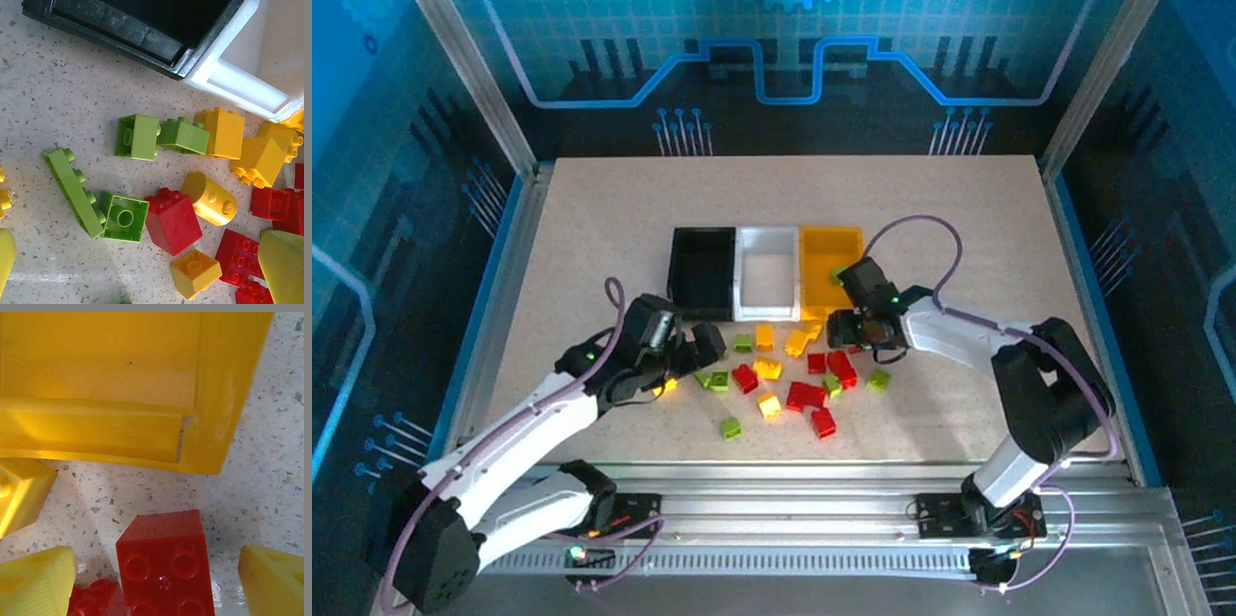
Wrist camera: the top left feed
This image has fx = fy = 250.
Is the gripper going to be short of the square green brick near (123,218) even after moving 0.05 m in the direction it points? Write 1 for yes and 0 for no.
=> 1
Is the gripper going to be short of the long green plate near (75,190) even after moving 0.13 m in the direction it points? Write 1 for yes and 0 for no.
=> 0
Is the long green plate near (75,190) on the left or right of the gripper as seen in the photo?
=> In the photo, the long green plate near (75,190) is found to the left of the gripper.
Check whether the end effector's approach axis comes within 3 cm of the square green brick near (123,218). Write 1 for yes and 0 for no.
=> 0
